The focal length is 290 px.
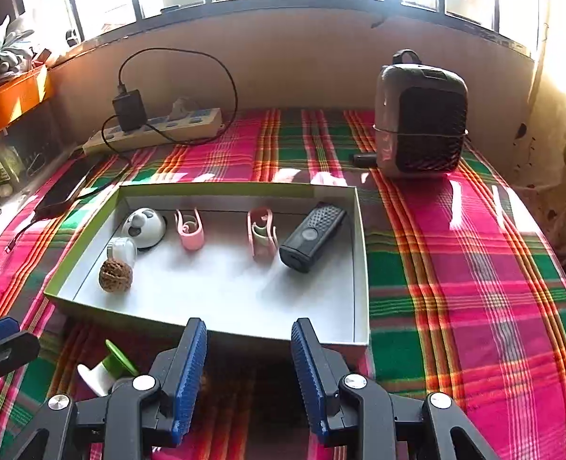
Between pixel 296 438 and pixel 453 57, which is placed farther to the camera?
pixel 453 57

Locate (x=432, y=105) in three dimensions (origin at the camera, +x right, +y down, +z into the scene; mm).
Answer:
(158, -130, 255)

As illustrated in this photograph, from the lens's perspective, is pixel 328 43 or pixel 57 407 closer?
pixel 57 407

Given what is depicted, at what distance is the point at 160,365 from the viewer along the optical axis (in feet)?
0.27

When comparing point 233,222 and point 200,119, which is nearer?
point 233,222

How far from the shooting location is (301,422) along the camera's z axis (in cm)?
14.4

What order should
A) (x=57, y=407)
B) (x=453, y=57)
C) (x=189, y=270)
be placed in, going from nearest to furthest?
(x=57, y=407) → (x=189, y=270) → (x=453, y=57)

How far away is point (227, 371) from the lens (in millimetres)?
168

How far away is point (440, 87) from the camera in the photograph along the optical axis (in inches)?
9.63

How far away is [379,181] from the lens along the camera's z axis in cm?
32.1

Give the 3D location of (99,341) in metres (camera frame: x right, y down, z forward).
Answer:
(-0.139, 0.085, 0.179)

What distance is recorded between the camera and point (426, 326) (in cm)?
18.6

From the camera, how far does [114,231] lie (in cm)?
26.7

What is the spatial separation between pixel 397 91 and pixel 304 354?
0.869ft

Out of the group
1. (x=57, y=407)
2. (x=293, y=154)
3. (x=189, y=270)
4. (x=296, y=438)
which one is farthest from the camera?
(x=293, y=154)

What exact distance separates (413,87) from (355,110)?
0.871ft

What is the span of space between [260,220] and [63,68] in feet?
1.91

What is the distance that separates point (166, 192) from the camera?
10.76 inches

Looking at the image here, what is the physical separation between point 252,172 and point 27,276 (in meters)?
0.30

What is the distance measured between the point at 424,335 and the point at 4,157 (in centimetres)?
68.7

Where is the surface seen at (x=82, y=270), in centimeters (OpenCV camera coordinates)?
(-18.2, 3.5, 21.7)

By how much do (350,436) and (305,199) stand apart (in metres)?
0.22

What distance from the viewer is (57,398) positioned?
5.3 cm
